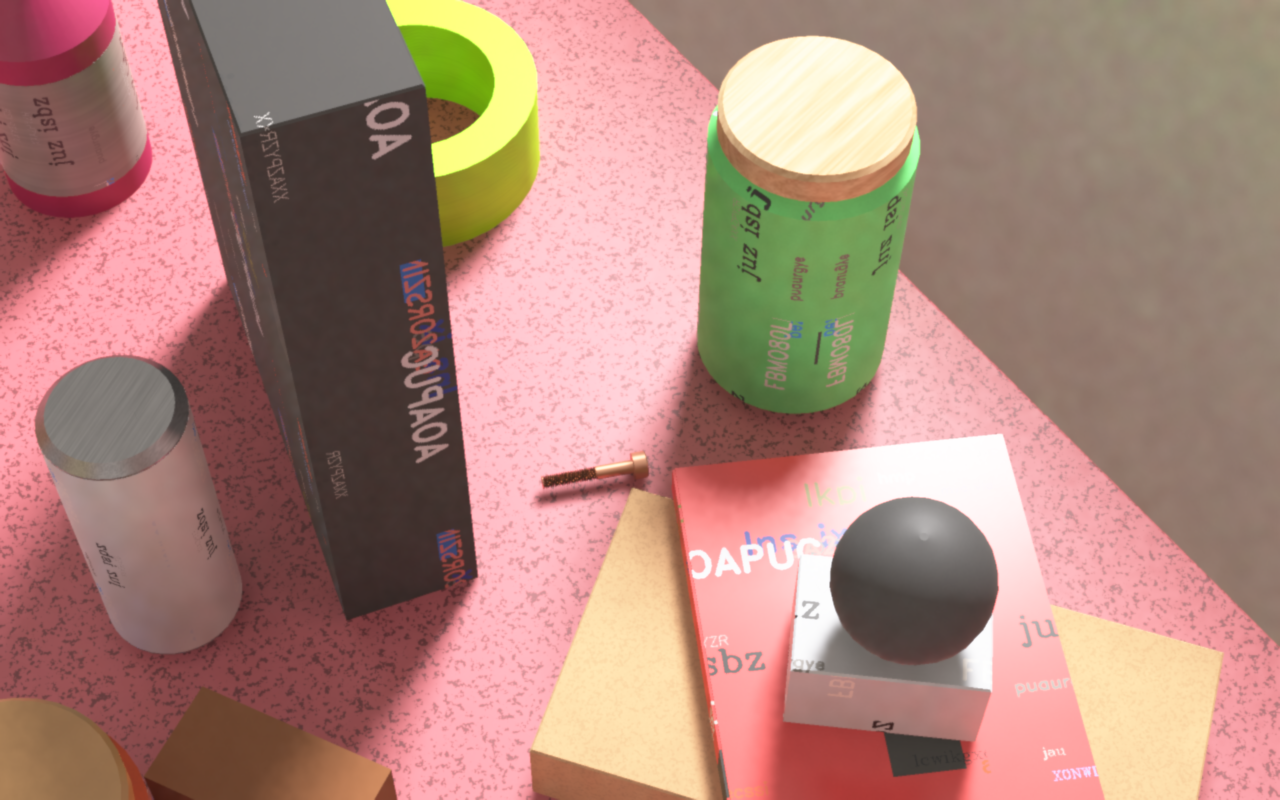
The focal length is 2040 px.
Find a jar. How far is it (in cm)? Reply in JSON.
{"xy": [804, 222], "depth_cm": 76.3}
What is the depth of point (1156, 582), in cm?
82.6
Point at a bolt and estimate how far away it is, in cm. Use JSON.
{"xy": [601, 471], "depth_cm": 84.4}
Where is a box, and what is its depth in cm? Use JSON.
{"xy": [337, 274], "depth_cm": 64.3}
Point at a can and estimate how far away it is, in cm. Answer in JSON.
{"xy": [141, 501], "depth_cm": 71.0}
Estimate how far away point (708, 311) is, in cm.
84.7
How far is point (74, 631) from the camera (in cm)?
80.8
